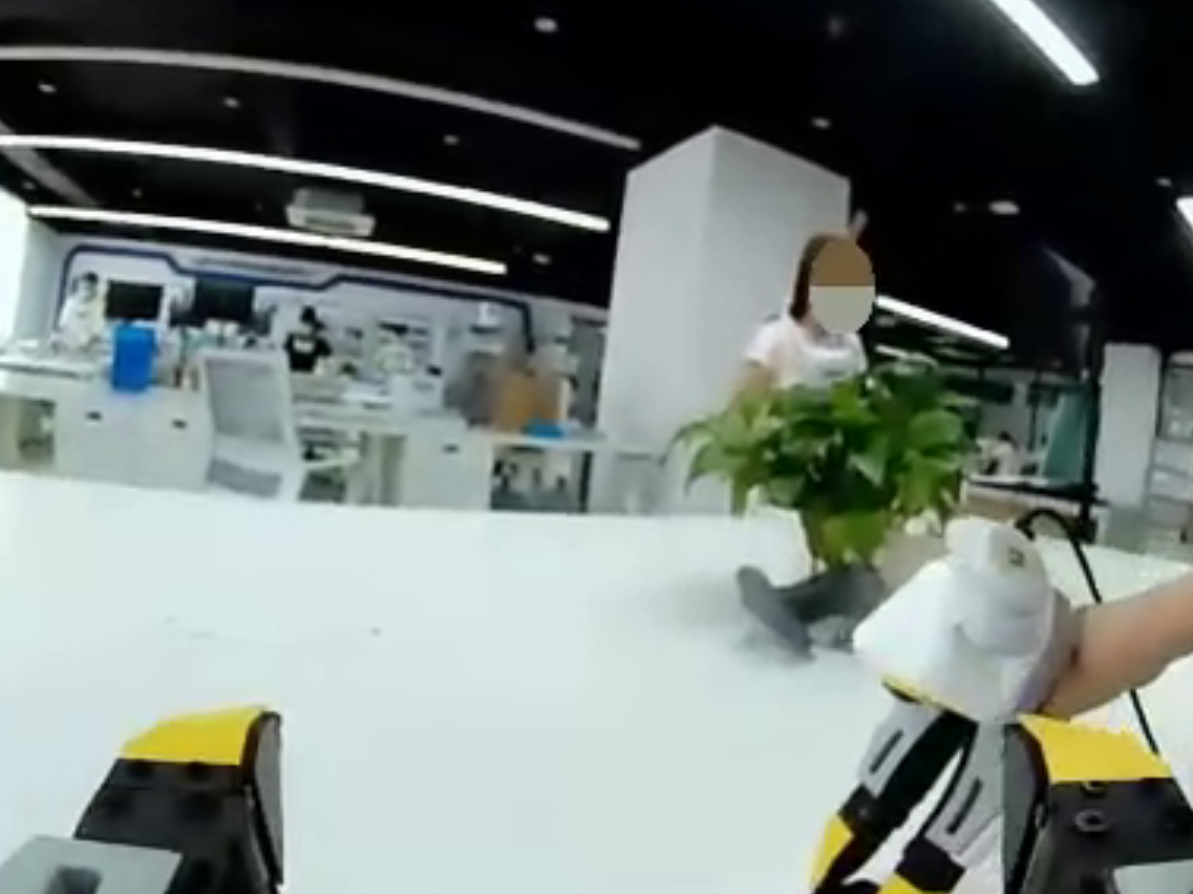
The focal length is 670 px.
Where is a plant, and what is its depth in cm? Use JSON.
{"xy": [864, 454], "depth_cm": 69.5}
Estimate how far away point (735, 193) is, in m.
3.203
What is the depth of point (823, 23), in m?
2.244
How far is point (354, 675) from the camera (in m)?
0.462
